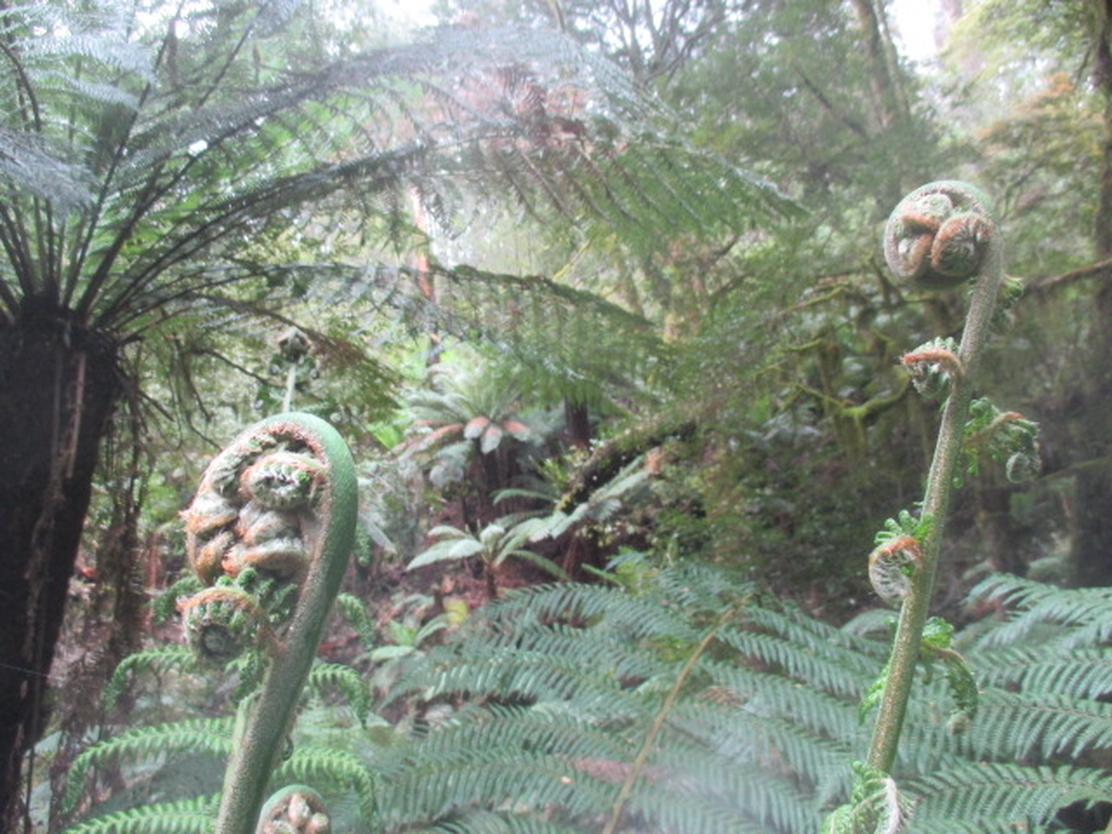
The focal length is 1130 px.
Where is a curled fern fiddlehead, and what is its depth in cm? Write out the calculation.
Position in the image: (935, 259)
Opposite edges: (888, 770), (961, 186)
Apparent span = √((961 - 888)² + (770 - 186)²) = 589 px
Physical span ≈ 32.0 cm
Depth = focal length × physical span / apparent span = 1130 × 32.0 / 589 = 61.4 cm
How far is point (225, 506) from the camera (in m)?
0.605
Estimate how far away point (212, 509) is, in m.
0.601
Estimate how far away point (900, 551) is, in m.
0.570
